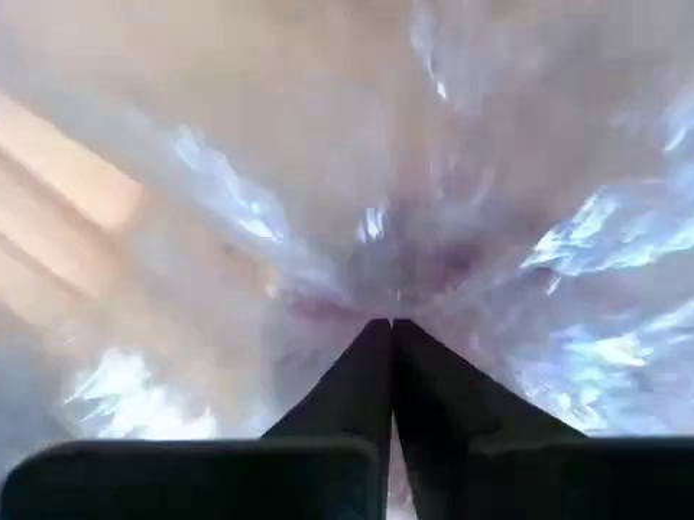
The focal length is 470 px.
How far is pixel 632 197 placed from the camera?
0.581 feet

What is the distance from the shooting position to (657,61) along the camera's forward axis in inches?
6.50

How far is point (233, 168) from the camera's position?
210 millimetres

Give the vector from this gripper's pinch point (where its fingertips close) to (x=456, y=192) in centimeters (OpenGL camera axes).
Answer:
(3.3, 4.7, -8.3)

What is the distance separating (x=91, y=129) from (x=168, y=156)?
3.9 cm

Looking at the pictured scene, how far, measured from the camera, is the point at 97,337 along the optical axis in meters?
0.26

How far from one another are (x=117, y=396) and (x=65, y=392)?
0.111ft

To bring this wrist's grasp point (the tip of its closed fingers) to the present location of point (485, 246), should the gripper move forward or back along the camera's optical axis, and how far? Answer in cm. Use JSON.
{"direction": "forward", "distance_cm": 8.7}

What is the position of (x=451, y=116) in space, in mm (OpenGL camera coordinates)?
(41, 57, -184)

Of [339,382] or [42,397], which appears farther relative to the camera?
[42,397]

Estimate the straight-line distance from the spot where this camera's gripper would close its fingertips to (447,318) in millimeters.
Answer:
102

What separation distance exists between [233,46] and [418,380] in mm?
168

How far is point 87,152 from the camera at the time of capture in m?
0.22

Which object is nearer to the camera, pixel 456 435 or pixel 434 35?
pixel 456 435

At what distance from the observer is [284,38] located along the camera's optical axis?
188 millimetres

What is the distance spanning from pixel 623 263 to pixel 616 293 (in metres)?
0.01

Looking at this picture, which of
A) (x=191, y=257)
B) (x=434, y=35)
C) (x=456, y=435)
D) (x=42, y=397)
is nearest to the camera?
(x=456, y=435)

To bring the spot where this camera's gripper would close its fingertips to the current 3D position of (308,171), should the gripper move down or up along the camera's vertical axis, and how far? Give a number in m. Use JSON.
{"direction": "up", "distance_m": 0.058}

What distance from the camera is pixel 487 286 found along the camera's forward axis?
200mm

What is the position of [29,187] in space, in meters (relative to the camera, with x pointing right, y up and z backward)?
(-0.158, 0.036, -0.233)

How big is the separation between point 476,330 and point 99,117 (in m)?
0.20

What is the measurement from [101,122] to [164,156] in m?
0.03

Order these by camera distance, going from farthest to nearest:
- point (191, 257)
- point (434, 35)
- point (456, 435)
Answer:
point (191, 257)
point (434, 35)
point (456, 435)

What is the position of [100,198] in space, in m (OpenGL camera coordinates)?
(-0.120, 0.030, -0.227)

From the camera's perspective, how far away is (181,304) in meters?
0.24

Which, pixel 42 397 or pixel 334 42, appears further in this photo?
pixel 42 397

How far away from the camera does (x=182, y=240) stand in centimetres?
22.7
